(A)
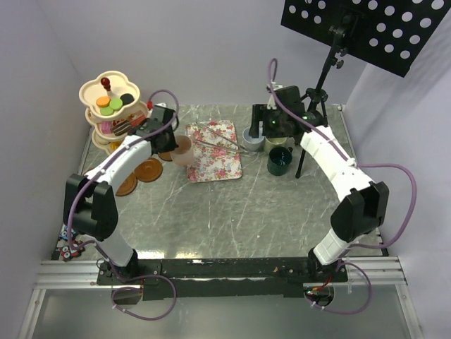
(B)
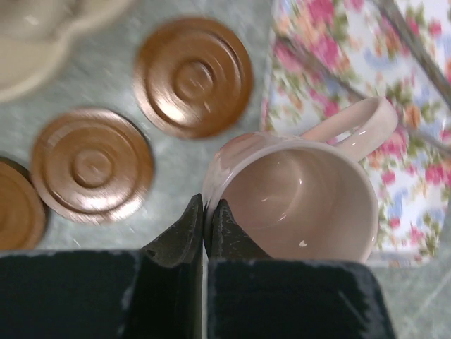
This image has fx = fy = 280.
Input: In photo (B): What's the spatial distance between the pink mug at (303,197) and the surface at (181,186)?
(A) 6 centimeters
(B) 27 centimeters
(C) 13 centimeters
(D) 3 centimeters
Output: (C)
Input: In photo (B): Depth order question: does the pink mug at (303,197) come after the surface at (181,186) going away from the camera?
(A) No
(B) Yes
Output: (A)
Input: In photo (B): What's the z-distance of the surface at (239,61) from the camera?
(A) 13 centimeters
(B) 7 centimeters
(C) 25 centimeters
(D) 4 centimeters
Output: (C)
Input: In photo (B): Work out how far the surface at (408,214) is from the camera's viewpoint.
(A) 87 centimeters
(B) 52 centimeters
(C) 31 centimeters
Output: (C)
